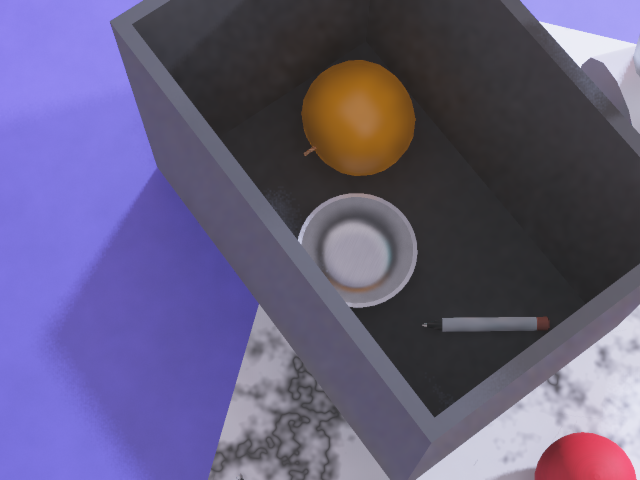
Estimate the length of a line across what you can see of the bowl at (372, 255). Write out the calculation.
Real size ≈ 8.4 cm
Edge pixels: (329, 199), (399, 290)
Apparent size = sqrt((399 - 329)^2 + (290 - 199)^2) = 115 px
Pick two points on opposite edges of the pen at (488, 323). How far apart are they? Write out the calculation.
Real size ≈ 9.0 cm
Edge pixels: (422, 325), (549, 323)
Apparent size = sqrt((549 - 422)^2 + (325 - 323)^2) = 127 px
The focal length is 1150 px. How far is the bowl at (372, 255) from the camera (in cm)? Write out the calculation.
Distance from the camera = focal length * real size / apparent size = 1150 * 8.4 / 115 = 84.0 cm
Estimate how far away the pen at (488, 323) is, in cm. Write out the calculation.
Distance from the camera = focal length * real size / apparent size = 1150 * 9.0 / 127 = 81.5 cm
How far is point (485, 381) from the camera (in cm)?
59.8
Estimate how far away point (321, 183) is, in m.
0.866
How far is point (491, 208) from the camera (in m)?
0.860
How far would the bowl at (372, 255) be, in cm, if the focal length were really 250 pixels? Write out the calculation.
Distance from the camera = focal length * real size / apparent size = 250 * 8.4 / 115 = 18.3 cm
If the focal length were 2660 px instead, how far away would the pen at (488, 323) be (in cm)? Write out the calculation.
Distance from the camera = focal length * real size / apparent size = 2660 * 9.0 / 127 = 188.5 cm
